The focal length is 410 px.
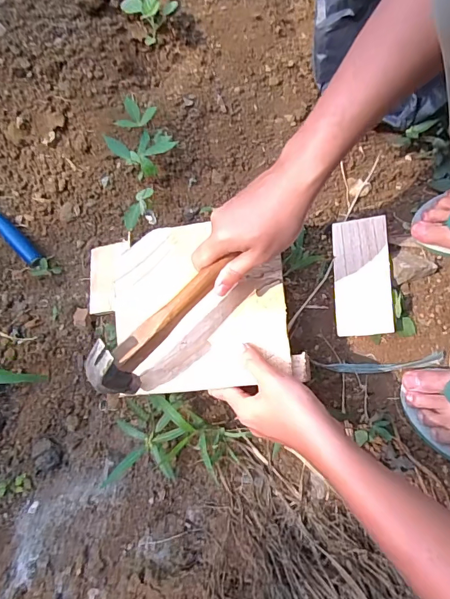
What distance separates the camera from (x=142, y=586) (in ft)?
1.484

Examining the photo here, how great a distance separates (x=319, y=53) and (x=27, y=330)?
587 millimetres

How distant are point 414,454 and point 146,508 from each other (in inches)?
13.09

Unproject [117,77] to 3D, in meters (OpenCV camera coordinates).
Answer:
(-0.154, -0.322, 0.591)

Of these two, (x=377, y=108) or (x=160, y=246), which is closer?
(x=377, y=108)

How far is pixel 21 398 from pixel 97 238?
26.9cm

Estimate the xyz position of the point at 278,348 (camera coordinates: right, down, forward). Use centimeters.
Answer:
(6.0, 5.4, 44.9)

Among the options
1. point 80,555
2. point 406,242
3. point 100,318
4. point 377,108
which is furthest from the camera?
point 100,318

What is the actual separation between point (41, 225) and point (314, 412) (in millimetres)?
521

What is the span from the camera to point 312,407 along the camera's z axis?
0.376 meters

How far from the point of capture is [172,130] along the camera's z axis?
1.898 ft

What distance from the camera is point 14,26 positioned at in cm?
62.4

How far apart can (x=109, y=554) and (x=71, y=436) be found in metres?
0.162

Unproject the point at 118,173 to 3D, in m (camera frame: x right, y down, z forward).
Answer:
(-0.160, -0.192, 0.624)

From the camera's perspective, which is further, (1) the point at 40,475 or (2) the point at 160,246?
(1) the point at 40,475

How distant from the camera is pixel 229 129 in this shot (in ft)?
1.898

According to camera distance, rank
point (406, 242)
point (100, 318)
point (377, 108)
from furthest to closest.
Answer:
point (100, 318), point (406, 242), point (377, 108)

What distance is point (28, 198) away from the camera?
26.22 inches

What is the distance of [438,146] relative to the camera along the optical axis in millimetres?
554

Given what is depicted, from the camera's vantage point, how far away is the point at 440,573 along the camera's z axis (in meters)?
0.273

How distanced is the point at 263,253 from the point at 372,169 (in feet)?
0.968

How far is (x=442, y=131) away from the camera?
0.555 meters

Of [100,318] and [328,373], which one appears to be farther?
[100,318]
